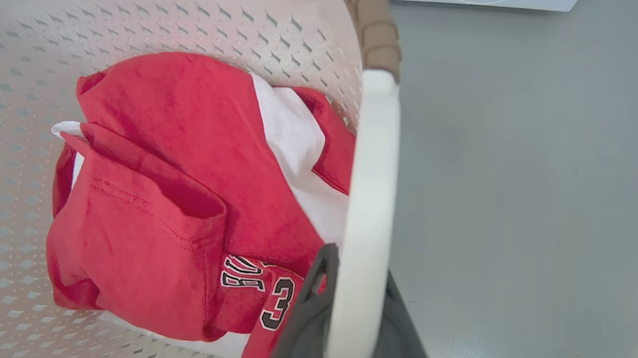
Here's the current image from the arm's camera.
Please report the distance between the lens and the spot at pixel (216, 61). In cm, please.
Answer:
18.2 centimeters.
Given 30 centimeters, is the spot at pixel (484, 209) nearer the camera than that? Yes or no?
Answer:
Yes.
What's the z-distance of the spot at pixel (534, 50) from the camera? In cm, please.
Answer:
21.2 centimeters.
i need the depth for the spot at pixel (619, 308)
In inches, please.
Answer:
7.1 inches.
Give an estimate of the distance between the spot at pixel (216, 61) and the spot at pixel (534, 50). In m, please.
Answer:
0.204 meters.
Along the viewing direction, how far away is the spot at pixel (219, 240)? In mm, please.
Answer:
169 millimeters.
